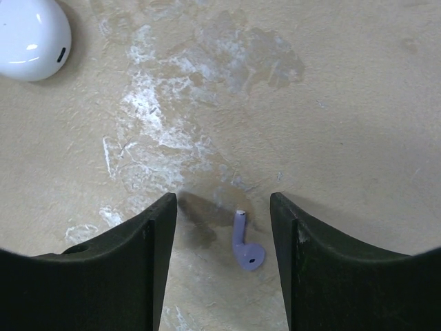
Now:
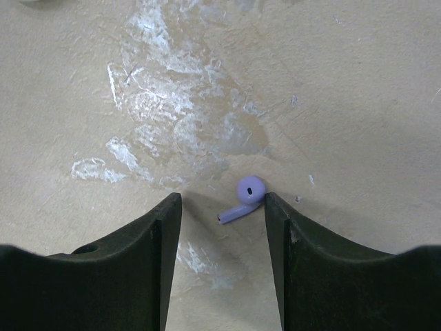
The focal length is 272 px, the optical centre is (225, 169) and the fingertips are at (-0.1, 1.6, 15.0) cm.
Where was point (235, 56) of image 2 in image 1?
[224, 134]
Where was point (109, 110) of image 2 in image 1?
[103, 180]
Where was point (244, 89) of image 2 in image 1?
[232, 165]
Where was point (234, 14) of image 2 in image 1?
[223, 95]
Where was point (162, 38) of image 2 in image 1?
[155, 116]
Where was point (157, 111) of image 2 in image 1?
[149, 182]
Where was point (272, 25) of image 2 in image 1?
[259, 107]
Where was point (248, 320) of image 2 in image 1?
out of view
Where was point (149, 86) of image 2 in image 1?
[142, 159]
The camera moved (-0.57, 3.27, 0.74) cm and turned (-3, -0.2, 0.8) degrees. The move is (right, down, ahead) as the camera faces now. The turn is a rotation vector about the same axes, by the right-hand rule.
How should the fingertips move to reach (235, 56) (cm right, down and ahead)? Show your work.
Same point in image 1: (224, 134)
Lens distortion: small
Without the rotation = (224, 134) rotated by (3, 0.2, -0.8) degrees = (224, 119)
Parallax in y = 119 - 56 = 63 px
Pixels from centre = 119 - 169 = -50 px
Depth = (focal length × move down - pixels from centre × move ahead) / parallax = (272 × 3.27 - (-50) × 0.74) / 63 = (889.44 - (-37)) / 63 = 926.44 / 63 = 14.7 cm
Right of the camera = (x - centre x) × depth / focal length = (235 - 225) × 14.7 / 272 = 0.5 cm
Down from the camera = (y - centre y) × depth / focal length = (56 - 169) × 14.7 / 272 = -6.1 cm
From the fingertips = (right, down, depth) - fingertips = (0.5, -6.1, 14.7) - (-0.1, 1.6, 15.0) = (0.6, -7.7, -0.3) cm
Between the fingers? no
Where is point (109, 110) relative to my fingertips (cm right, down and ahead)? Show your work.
Same point in image 1: (103, 180)
Lens distortion: small
Without the rotation = (103, 180) rotated by (3, 0.2, -0.8) degrees = (104, 167)
Parallax in y = 167 - 110 = 57 px
Pixels from centre = 167 - 169 = -2 px
Depth = (focal length × move down - pixels from centre × move ahead) / parallax = (272 × 3.27 - (-2) × 0.74) / 57 = (889.44 - (-1.48)) / 57 = 890.92 / 57 = 15.6 cm
Right of the camera = (x - centre x) × depth / focal length = (109 - 225) × 15.6 / 272 = -6.7 cm
Down from the camera = (y - centre y) × depth / focal length = (110 - 169) × 15.6 / 272 = -3.4 cm
From the fingertips = (right, down, depth) - fingertips = (-6.7, -3.4, 15.6) - (-0.1, 1.6, 15.0) = (-6.6, -5.0, 0.6) cm
Between the fingers? no
